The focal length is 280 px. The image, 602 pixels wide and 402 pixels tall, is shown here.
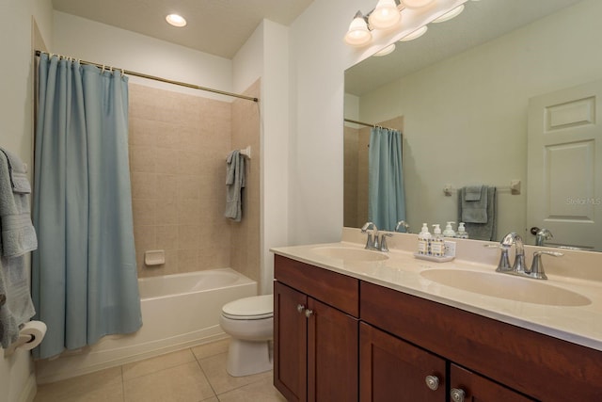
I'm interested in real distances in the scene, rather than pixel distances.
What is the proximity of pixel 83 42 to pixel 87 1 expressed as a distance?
13.8 inches

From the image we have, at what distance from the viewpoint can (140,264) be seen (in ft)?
8.47

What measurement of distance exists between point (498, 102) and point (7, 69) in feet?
7.24

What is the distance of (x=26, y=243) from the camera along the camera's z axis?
1.13m

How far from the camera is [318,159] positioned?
6.88 feet

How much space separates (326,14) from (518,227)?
1789 mm

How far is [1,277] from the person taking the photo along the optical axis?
0.92 meters

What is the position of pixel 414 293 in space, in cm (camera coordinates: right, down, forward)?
(33, 27, 83)

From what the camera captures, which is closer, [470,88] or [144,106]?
[470,88]

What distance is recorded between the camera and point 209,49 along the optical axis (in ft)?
9.16

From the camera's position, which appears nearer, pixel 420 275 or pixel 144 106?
pixel 420 275

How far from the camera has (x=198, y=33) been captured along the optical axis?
2510 mm

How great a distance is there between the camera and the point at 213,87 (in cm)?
292

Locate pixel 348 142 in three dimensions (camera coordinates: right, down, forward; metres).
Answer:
(0.31, -0.38, 1.86)

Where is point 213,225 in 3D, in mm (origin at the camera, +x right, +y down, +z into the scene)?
(-898, 252, 2916)

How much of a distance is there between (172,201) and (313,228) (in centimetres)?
146

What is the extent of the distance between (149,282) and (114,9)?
227 cm

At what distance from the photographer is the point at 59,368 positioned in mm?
1803

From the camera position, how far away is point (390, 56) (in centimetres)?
159

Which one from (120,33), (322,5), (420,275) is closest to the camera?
(420,275)

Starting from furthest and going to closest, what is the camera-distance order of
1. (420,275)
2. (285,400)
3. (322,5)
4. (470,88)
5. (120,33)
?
(120,33)
(322,5)
(285,400)
(470,88)
(420,275)

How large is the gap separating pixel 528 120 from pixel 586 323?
0.79 metres

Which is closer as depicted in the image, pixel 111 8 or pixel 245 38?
pixel 111 8
